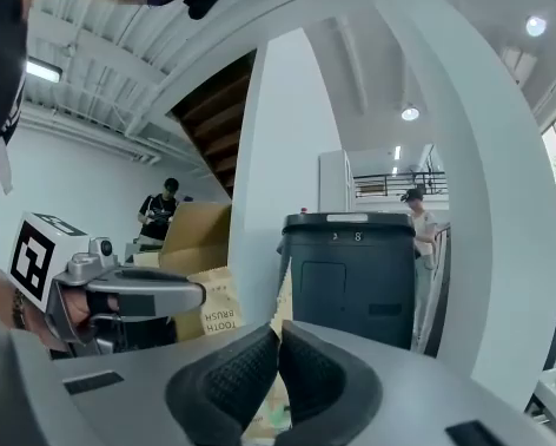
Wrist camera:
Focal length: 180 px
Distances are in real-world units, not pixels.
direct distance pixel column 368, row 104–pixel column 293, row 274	17.3 ft
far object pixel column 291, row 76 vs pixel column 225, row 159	pixel column 225, row 159
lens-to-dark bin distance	1.8 ft
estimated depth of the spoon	not visible
